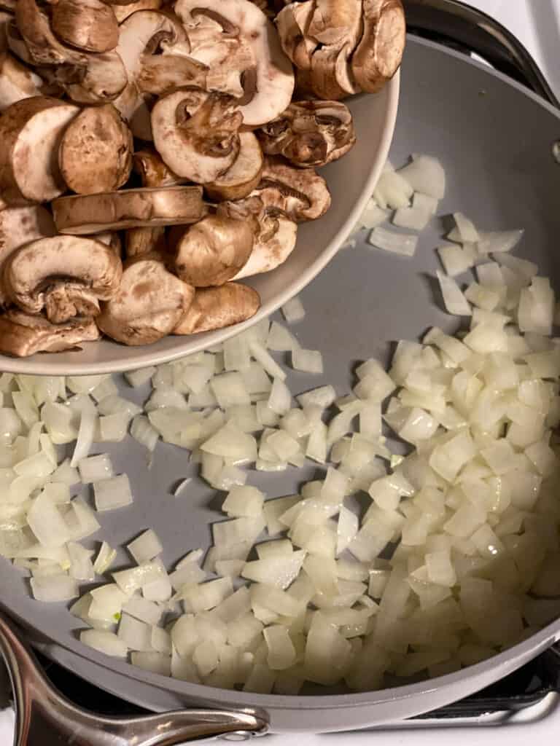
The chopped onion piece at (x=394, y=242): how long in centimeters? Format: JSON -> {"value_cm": 2.0}
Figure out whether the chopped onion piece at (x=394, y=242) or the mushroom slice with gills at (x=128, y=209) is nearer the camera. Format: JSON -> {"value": "mushroom slice with gills"}
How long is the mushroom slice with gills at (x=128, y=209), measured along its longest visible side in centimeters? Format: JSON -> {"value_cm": 4.3}
